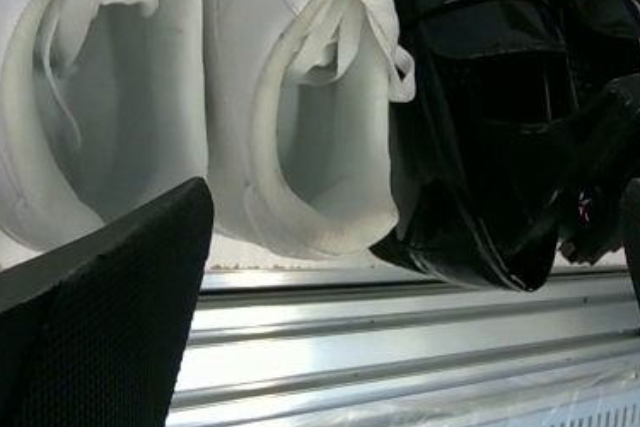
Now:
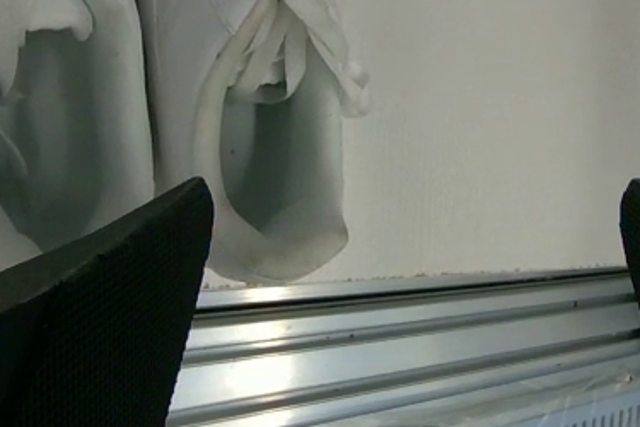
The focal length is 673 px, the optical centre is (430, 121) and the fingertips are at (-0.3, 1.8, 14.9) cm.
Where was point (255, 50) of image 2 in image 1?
[311, 32]
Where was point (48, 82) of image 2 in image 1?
[101, 55]
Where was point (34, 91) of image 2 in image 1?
[88, 64]
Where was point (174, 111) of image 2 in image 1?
[232, 88]
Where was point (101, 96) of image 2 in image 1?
[161, 71]
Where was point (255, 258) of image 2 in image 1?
[313, 234]
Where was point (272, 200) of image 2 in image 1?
[318, 180]
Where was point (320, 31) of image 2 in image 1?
[378, 15]
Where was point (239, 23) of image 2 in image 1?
[304, 4]
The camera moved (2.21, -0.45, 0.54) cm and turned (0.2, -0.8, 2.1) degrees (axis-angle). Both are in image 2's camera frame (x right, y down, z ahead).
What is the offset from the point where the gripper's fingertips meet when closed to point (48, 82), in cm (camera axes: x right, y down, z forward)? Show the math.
Match in image 1: (101, 55)
Lens distortion: small
Corrected for the turn = (101, 55) rotated by (-0.2, 0.8, -2.1) degrees = (111, 70)
Shift in x = 111 - 48 = 63 px
Pixels from centre = 111 - 430 = -319 px
Depth = (focal length * move right - pixels from centre * move ahead) / shift = (673 * 2.21 - (-319) * 0.54) / 63 = (1487.33 - (-172.26)) / 63 = 1659.59 / 63 = 26.3 cm
Right of the camera: about -15.1 cm
Down from the camera: about -1.5 cm
Offset = (right, down, depth) - fingertips = (-15.1, -1.5, 26.3) - (-0.3, 1.8, 14.9) = (-14.8, -3.3, 11.4) cm
Is that point where the fingertips would close? no
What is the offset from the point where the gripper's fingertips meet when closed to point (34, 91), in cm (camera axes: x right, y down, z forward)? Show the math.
Match in image 1: (88, 64)
Lens distortion: small
Corrected for the turn = (88, 64) rotated by (-0.2, 0.8, -2.1) degrees = (98, 79)
Shift in x = 98 - 34 = 64 px
Pixels from centre = 98 - 430 = -332 px
Depth = (focal length * move right - pixels from centre * move ahead) / shift = (673 * 2.21 - (-332) * 0.54) / 64 = (1487.33 - (-179.28)) / 64 = 1666.61 / 64 = 26.0 cm
Right of the camera = (x - centre x) * depth / focal length = (34 - 430) * 26.0 / 673 = -15.3 cm
Down from the camera = (y - centre y) * depth / focal length = (91 - 121) * 26.0 / 673 = -1.2 cm
Offset = (right, down, depth) - fingertips = (-15.3, -1.2, 26.0) - (-0.3, 1.8, 14.9) = (-15.0, -3.0, 11.1) cm
Is that point where the fingertips would close? no
